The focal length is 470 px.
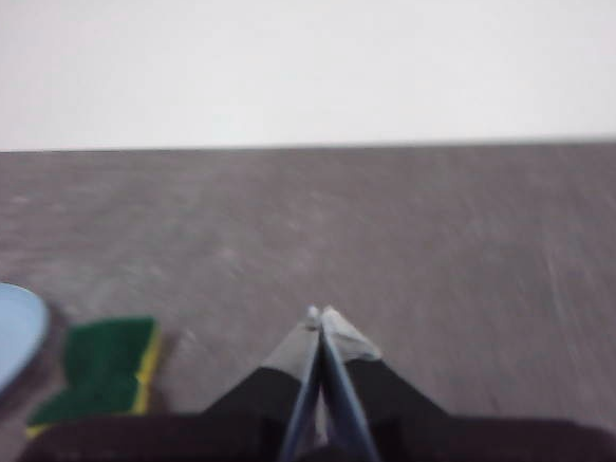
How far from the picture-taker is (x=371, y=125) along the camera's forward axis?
770 mm

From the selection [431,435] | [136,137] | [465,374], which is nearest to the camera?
[431,435]

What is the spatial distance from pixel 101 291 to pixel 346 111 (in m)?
0.462

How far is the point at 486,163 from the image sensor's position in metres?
0.672

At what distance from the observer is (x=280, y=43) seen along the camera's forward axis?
721 mm

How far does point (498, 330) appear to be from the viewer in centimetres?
38.1

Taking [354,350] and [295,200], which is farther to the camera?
[295,200]

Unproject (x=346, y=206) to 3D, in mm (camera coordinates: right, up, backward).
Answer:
(47, 30, -590)

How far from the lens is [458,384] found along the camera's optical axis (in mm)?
339

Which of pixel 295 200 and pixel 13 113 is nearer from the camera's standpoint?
pixel 295 200

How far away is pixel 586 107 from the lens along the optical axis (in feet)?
2.301

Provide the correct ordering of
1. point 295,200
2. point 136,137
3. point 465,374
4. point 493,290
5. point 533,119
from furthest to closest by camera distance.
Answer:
point 136,137
point 533,119
point 295,200
point 493,290
point 465,374

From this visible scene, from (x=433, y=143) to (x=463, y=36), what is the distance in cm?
16.2

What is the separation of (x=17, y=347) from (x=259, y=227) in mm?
262

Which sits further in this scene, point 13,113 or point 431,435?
point 13,113

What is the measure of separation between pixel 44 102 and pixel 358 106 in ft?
1.745

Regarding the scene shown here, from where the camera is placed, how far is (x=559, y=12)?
63.8cm

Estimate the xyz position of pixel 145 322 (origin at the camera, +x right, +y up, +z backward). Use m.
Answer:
(-0.127, -0.072, -0.379)

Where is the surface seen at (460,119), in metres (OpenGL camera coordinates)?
(0.239, 0.174, -0.743)

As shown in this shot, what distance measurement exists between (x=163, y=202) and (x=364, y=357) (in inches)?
23.07

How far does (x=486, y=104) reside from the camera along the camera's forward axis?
2.374ft

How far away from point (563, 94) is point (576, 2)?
0.126 metres

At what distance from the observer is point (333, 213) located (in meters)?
0.578
